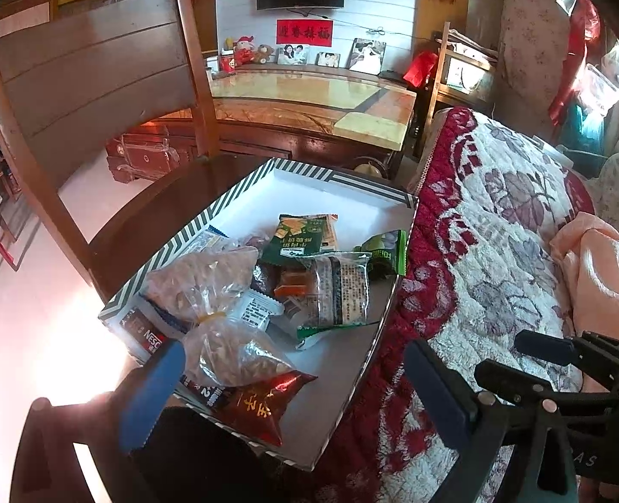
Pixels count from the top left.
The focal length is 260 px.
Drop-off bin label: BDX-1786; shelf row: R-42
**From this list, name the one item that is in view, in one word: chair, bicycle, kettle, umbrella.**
Chair

**Judging from the image, how far is the small green pack at x=384, y=249 from the green cracker pack at x=301, y=235, in centimeters? Tell me briefly.**
About 8.1 centimetres apart.

**What's the z-distance of the green-and-white striped box at x=342, y=181 from the camera, in centimeters? Tell me briefly.**
I'd say 35.8 centimetres.

**Work out how far the red-and-white floral blanket at x=490, y=243 is from the point at x=80, y=267. Measure in centimeters. Tell me briefly.**
About 61.1 centimetres.

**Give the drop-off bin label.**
The drop-off bin label is BDX-1786.

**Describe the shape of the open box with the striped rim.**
It is a shallow, rectangular box.

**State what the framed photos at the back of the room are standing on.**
on the wooden cabinet

